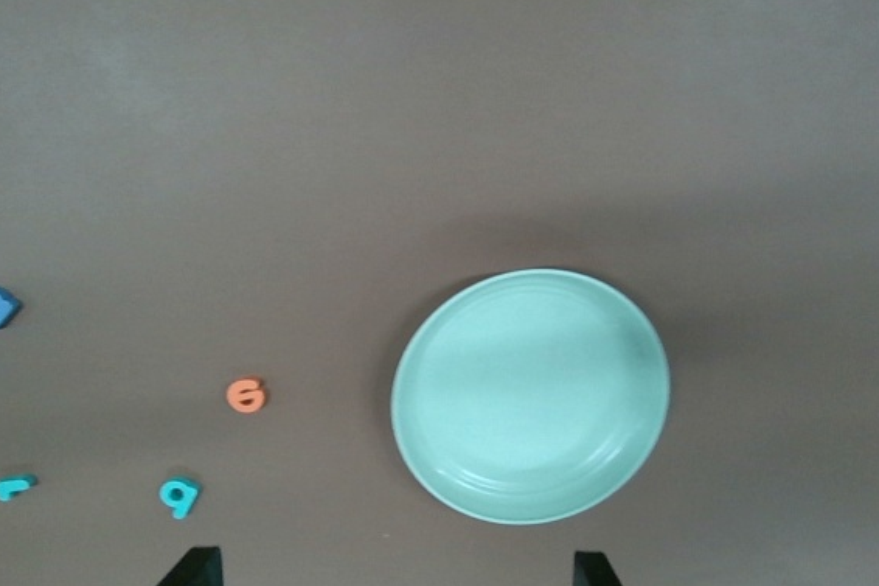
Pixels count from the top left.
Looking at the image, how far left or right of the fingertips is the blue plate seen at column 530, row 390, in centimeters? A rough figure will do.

8 to the right

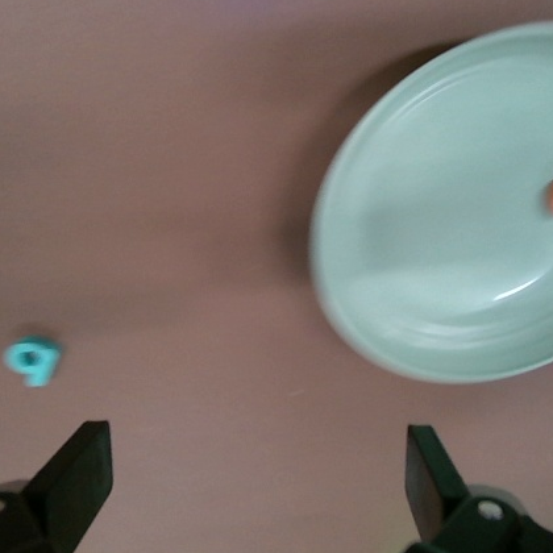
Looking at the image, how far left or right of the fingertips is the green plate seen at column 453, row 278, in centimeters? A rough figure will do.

10 to the right

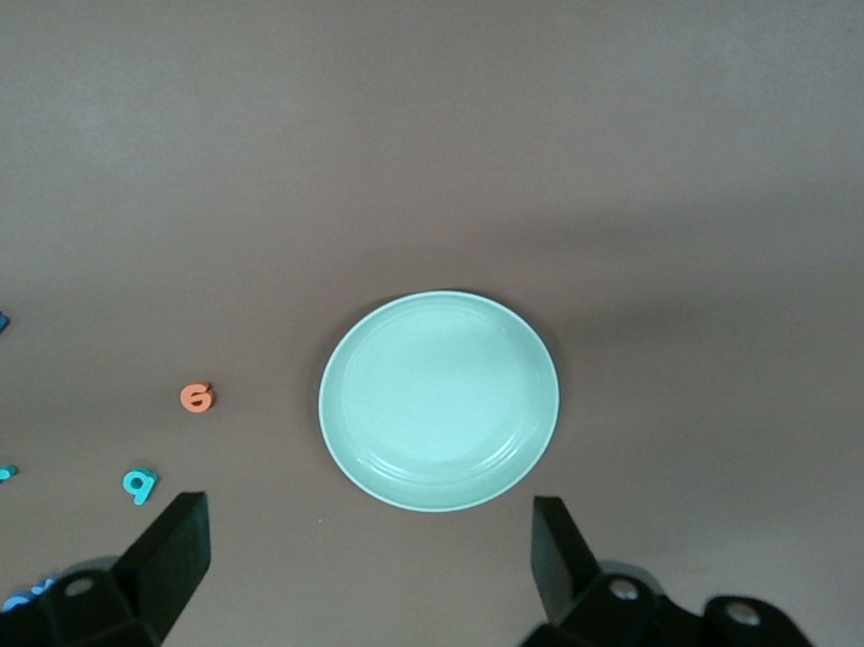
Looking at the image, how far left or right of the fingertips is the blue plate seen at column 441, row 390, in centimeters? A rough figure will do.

4 to the right

